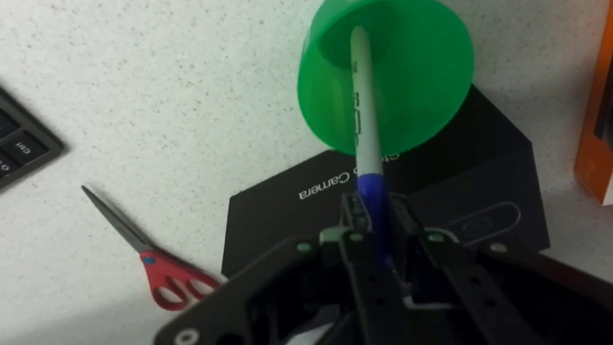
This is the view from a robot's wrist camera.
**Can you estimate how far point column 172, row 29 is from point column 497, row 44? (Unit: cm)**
Around 20.2 centimeters, point to point.

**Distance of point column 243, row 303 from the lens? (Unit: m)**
Approximately 0.095 meters.

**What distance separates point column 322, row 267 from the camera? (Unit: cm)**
Depth: 12.0 centimeters.

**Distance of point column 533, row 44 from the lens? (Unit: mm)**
Around 240 millimeters.

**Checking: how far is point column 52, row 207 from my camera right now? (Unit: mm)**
299 millimeters or so.

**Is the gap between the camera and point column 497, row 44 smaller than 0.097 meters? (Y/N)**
N

